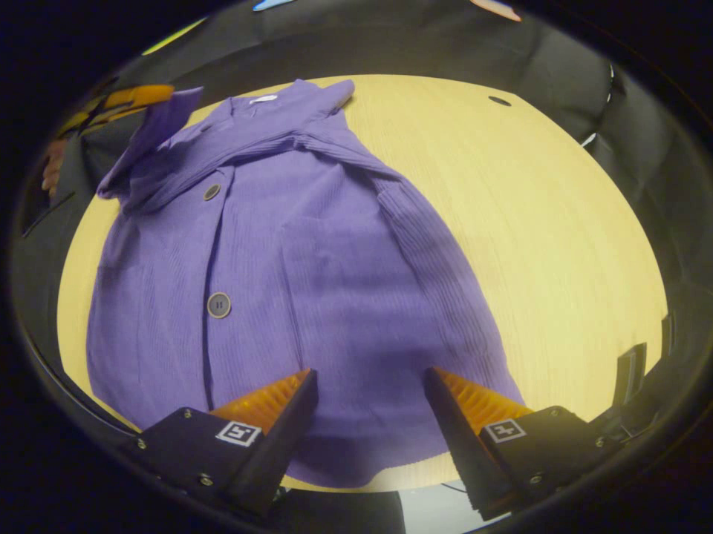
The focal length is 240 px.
Seen from the camera, point 460,345 lies at a depth of 13.3 cm.
Relative to the camera, point 247,213 sits at a depth of 18.5 cm.
The difference in camera distance, point 483,176 minus point 538,353, is 7.3 cm.
The range from the camera to point 340,442 is 11.1 cm.
